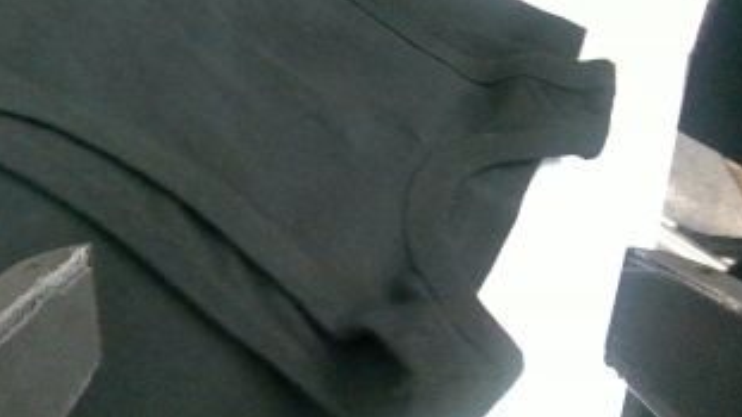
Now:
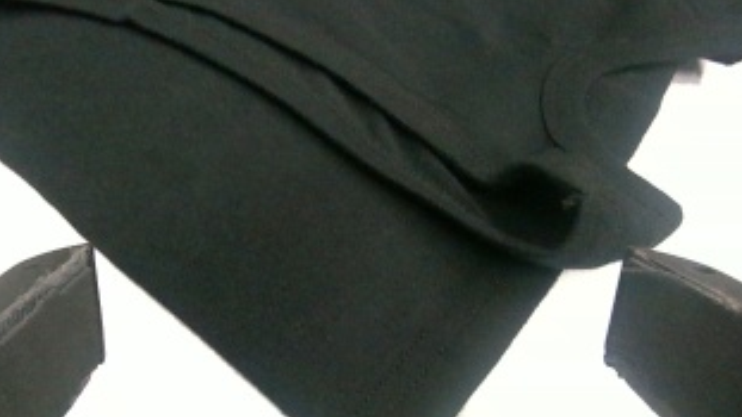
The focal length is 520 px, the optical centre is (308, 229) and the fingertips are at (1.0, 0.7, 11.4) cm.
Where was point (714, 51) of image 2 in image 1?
[571, 149]
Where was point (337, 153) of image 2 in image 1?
[180, 300]
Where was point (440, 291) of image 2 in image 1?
out of view
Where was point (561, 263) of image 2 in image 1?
out of view
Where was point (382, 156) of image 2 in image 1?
[229, 300]
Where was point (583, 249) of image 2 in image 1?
out of view
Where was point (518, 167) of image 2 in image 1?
[360, 330]
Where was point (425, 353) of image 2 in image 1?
out of view
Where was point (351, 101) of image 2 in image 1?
[200, 231]
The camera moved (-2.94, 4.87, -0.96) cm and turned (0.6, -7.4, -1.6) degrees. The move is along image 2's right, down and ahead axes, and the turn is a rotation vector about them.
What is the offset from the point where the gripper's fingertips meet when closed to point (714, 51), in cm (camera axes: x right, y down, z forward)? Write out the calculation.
In image 1: (571, 149)
Lens distortion: small
Without the rotation = (571, 149) rotated by (-0.6, 7.4, 1.6) degrees = (664, 157)
Shift in y = 157 - 51 = 106 px
Pixels from centre = 157 - 229 = -72 px
Depth = (focal length * move down - pixels from centre * move ahead) / shift = (520 * 4.87 - (-72) * (-0.96)) / 106 = (2532.4 - 69.12) / 106 = 2463.28 / 106 = 23.2 cm
Right of the camera ≈ 18.4 cm
Down from the camera ≈ -8.1 cm
Offset = (right, down, depth) - fingertips = (18.4, -8.1, 23.2) - (1.0, 0.7, 11.4) = (17.4, -8.8, 11.8) cm
If I closed now, would that point be between the fingertips? no
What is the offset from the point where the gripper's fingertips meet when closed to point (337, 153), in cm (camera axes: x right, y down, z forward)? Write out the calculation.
In image 1: (180, 300)
Lens distortion: small
Without the rotation = (180, 300) rotated by (-0.6, 7.4, 1.6) degrees = (247, 301)
Shift in y = 301 - 153 = 148 px
Pixels from centre = 301 - 229 = 72 px
Depth = (focal length * move down - pixels from centre * move ahead) / shift = (520 * 4.87 - 72 * (-0.96)) / 148 = (2532.4 - (-69.12)) / 148 = 2601.52 / 148 = 17.6 cm
Right of the camera = (x - centre x) * depth / focal length = (337 - 308) * 17.6 / 520 = 1.0 cm
Down from the camera = (y - centre y) * depth / focal length = (153 - 229) * 17.6 / 520 = -2.6 cm
Offset = (right, down, depth) - fingertips = (1.0, -2.6, 17.6) - (1.0, 0.7, 11.4) = (0.0, -3.3, 6.2) cm
If I closed now, would that point be between the fingertips? no
